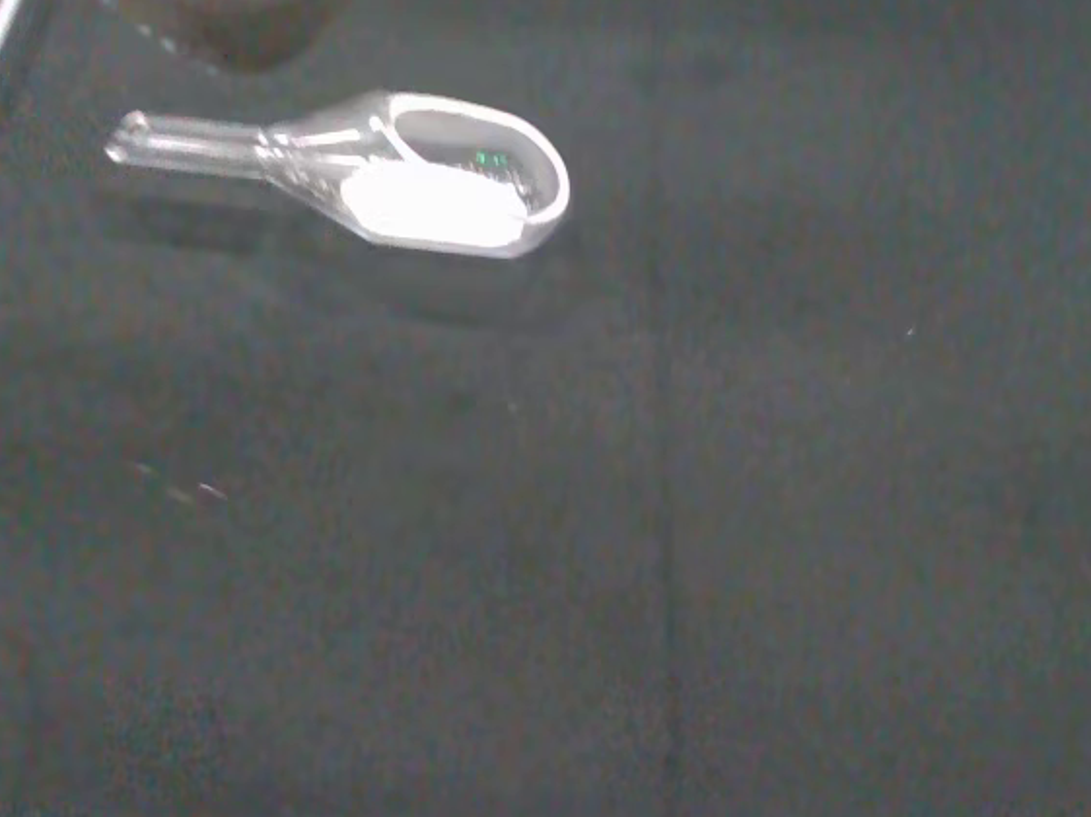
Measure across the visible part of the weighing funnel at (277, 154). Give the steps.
Actual span ≈ 11.0 cm
Edge pixels: (111, 133), (571, 191)
Span in the image = sqrt((571 - 111)^2 + (191 - 133)^2) = 464 px
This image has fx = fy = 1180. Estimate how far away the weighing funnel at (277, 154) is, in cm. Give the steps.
Distance from the camera = focal length * actual span / span in the image = 1180 * 11.0 / 464 = 28.0 cm
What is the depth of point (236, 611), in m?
0.235
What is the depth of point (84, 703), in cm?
22.2
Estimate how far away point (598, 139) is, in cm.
32.2
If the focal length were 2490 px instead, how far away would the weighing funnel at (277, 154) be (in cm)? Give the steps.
Distance from the camera = focal length * actual span / span in the image = 2490 * 11.0 / 464 = 59.0 cm
